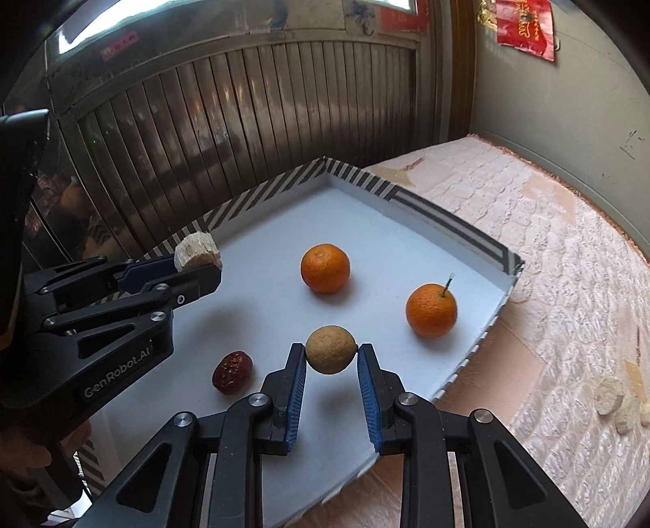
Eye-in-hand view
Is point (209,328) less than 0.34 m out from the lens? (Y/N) Y
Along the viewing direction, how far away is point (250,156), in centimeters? 31.3 cm
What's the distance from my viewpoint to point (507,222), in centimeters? 21.8 cm
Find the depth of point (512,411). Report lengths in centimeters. 10.9 cm
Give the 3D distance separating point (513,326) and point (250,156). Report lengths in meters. 0.370 m
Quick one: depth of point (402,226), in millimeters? 217 mm
